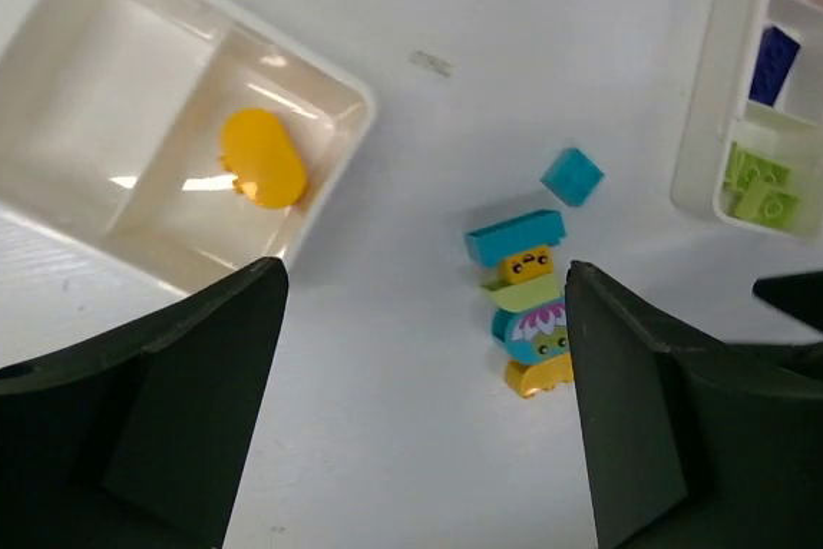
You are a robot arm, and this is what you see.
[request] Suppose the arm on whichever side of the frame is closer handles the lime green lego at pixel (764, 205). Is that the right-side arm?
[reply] Yes.
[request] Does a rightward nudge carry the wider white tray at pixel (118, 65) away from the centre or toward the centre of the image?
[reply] Toward the centre.
